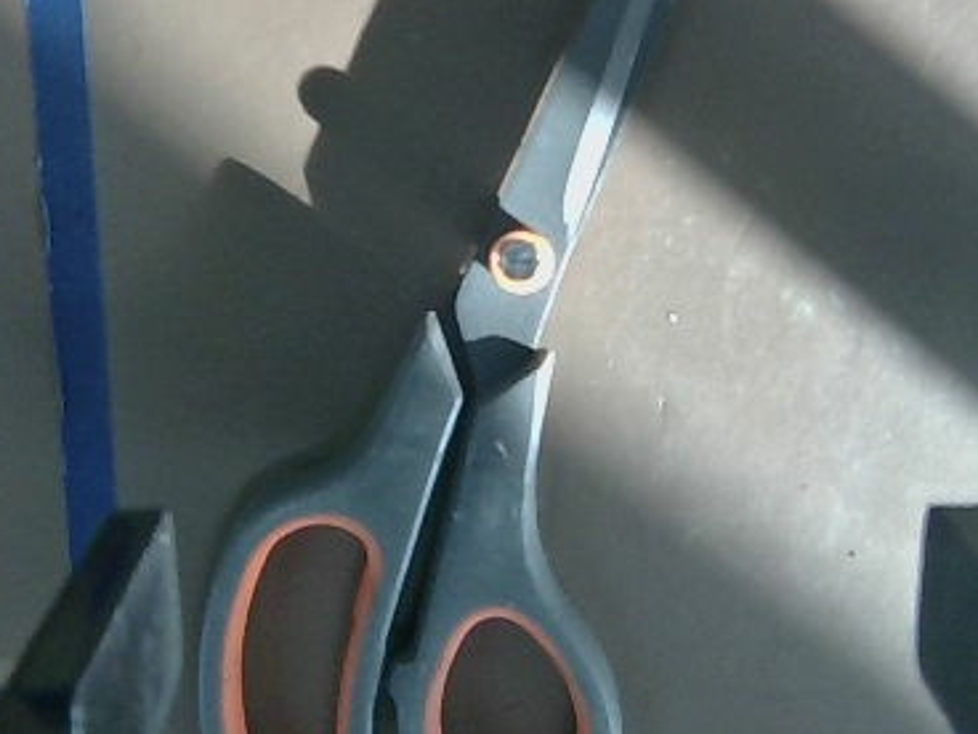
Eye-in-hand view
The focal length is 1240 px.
1. does the tool need to go right to center on the scissors
1: No 2: Yes
1
2. How far forward, along the gripper's axis, is the scissors from the tips of the jaws?
1: 20.6 centimetres 2: 9.6 centimetres 3: 4.5 centimetres
3
